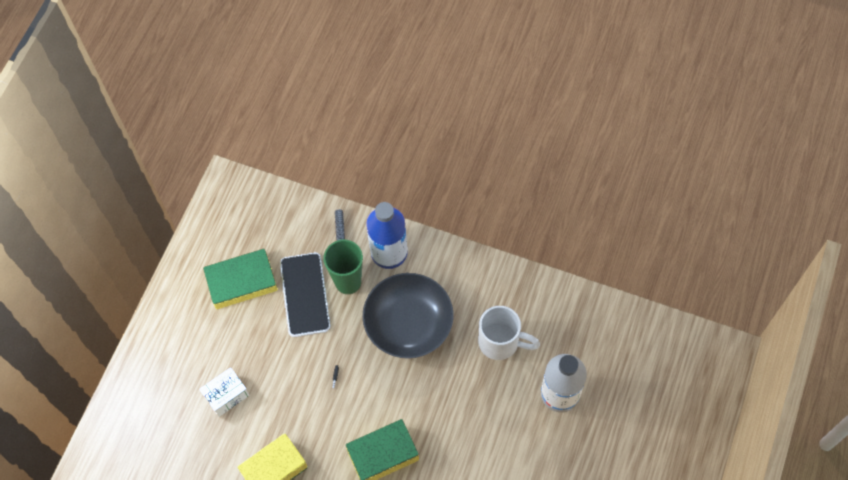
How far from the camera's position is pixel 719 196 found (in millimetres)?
2840

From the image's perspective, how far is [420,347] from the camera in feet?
6.721

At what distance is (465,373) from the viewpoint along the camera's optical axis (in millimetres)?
2039

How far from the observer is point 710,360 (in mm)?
2039

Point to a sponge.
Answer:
(382,451)

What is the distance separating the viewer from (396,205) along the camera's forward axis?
9.344ft

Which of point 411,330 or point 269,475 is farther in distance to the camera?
point 411,330

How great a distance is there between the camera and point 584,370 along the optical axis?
1.916 meters

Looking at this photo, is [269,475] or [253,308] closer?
[269,475]

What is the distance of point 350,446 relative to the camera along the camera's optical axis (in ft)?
6.401

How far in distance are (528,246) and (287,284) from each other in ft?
2.778

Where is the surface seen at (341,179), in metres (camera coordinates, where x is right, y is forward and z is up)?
(-0.196, 2.879, 0.144)

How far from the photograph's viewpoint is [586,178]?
2.867 metres

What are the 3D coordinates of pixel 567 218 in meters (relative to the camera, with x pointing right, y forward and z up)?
(0.334, 2.825, 0.050)

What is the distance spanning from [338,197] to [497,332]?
0.381 m

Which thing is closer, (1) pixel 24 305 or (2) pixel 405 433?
(2) pixel 405 433

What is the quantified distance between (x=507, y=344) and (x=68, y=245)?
840mm

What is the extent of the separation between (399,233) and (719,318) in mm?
1013
